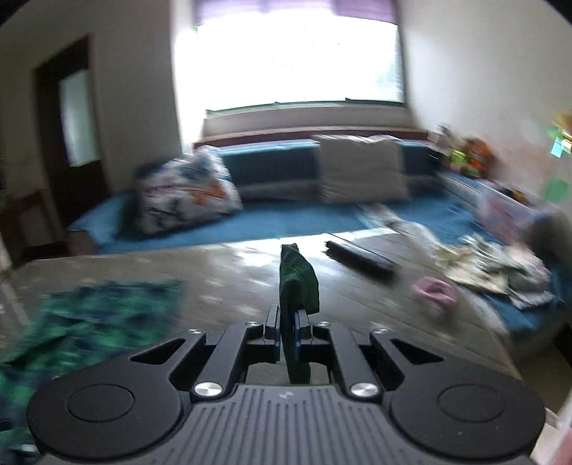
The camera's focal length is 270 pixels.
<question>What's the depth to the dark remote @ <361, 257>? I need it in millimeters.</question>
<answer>Its depth is about 459 millimeters.</answer>
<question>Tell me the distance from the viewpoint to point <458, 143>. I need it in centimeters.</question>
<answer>I'd estimate 156 centimeters.</answer>
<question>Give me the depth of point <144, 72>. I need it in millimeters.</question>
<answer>Point <144, 72> sits about 1499 millimeters away.</answer>
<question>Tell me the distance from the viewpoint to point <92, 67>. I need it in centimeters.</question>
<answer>Point <92, 67> sits about 138 centimeters away.</answer>
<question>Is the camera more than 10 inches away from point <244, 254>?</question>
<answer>yes</answer>
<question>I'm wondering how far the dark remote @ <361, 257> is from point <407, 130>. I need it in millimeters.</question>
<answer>Somewhere around 2073 millimeters.</answer>
